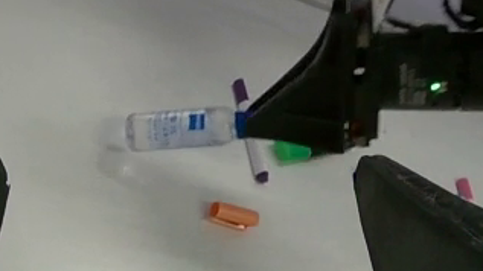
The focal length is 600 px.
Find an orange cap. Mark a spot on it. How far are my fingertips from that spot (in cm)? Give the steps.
Where the fingertips would meet: pixel (179, 166), depth ≈ 14.9 cm
Orange cap: pixel (223, 213), depth ≈ 49.9 cm
Ahead = object depth − fingertip depth = 49.9 − 14.9 = 35.0 cm
Right of the fingertips ≈ 2.3 cm
Down from the fingertips ≈ 7.8 cm
Total distance = √(ahead² + right² + down²) = √(35.0² + 2.3² + 7.8²) = 35.9 cm
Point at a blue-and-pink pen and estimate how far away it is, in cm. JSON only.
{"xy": [239, 92], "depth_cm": 62.2}
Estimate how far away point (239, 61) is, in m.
0.659
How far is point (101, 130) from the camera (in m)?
0.522
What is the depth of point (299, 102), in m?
0.429
